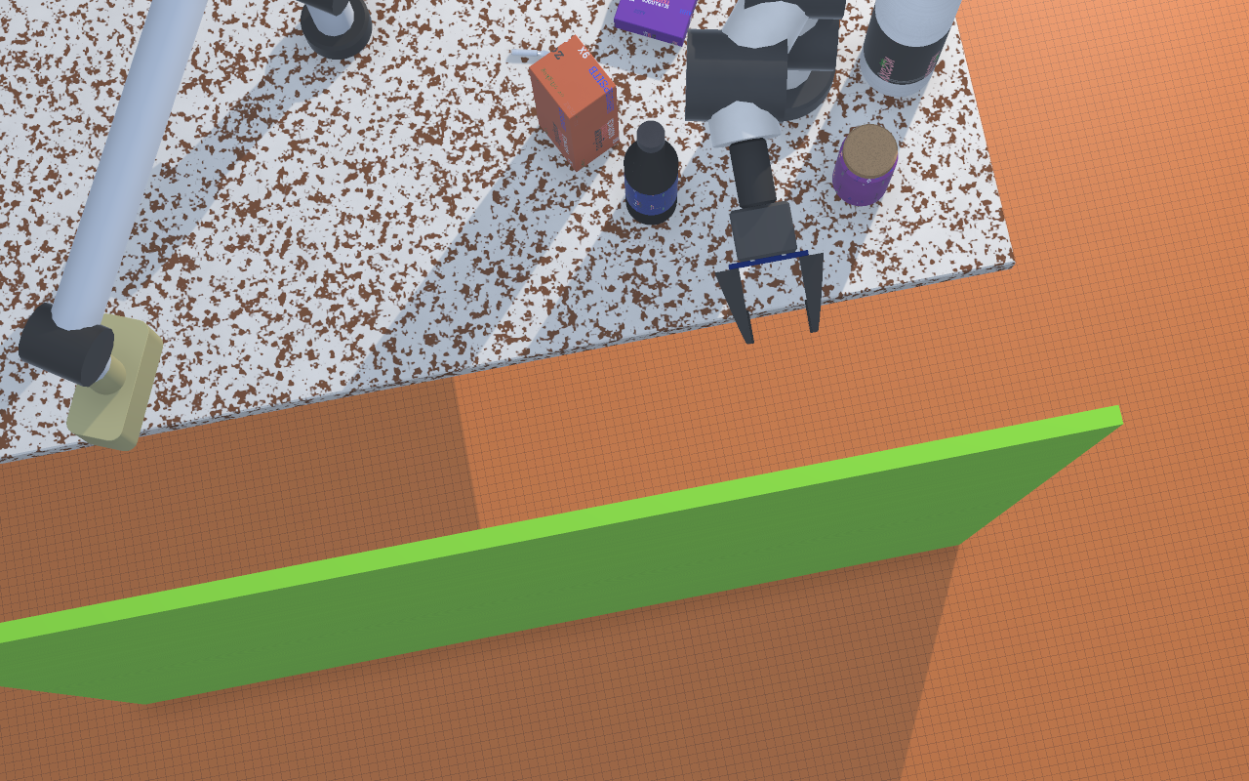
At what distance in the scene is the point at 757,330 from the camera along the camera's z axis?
2.95 metres

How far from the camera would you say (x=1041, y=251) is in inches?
117.02

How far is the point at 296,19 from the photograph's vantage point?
221.5cm

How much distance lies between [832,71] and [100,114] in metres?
0.86

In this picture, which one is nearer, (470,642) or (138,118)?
(138,118)

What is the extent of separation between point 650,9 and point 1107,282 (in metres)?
1.11

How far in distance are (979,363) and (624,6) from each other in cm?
102.6

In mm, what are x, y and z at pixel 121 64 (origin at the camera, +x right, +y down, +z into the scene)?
(-598, -387, 2207)

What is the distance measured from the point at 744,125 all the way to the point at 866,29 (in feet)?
1.07

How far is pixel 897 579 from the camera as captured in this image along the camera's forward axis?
287.2 centimetres

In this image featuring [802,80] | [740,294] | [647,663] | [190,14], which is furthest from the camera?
[647,663]

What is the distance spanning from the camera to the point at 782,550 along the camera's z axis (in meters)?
2.44

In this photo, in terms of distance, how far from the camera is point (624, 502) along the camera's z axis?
73.36 inches

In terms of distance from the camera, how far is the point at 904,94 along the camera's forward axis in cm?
217.5

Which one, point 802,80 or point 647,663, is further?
point 647,663

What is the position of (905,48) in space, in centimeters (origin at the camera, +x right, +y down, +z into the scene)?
(30.8, -37.5, 203.9)

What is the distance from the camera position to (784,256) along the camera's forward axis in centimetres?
198.8

